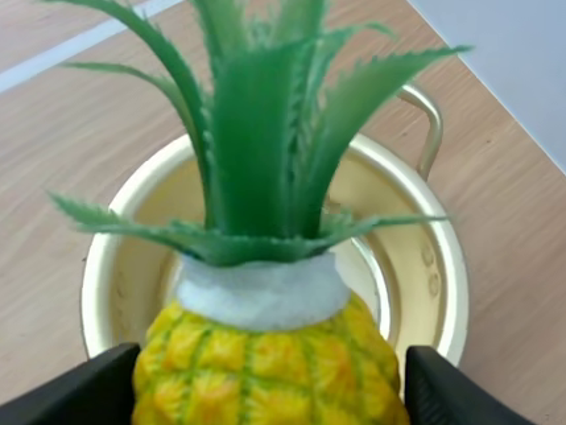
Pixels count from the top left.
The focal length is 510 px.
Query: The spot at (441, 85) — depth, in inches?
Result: 13.3 inches or so.
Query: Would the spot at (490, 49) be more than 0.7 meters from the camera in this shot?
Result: no
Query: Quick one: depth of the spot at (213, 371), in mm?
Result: 92 millimeters or so.
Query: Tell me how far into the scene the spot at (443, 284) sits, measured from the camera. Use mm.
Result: 219 millimeters, roughly.
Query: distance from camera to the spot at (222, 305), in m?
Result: It's about 0.098 meters away.
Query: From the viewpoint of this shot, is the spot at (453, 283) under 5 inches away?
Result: no
